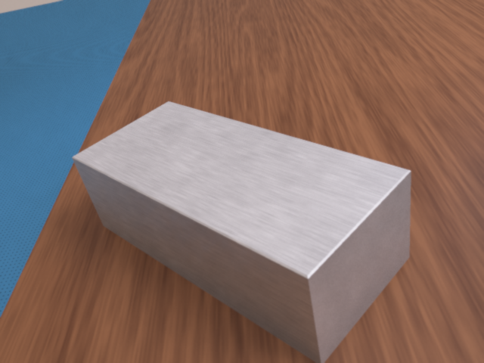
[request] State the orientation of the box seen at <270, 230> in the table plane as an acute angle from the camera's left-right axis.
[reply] 43 degrees
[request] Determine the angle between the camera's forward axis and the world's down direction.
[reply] 56 degrees
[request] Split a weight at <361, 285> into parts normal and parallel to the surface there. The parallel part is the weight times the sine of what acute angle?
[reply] 90 degrees
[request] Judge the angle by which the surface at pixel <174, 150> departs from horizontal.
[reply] 0 degrees
